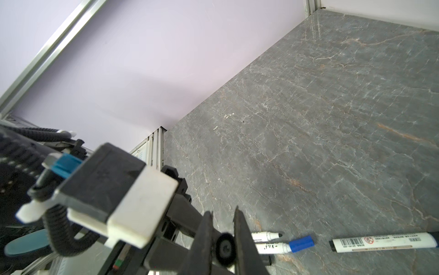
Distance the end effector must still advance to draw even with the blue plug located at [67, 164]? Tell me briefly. 5 mm more.
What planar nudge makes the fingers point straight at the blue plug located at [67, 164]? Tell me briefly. Slide 81 mm left and 37 mm up.
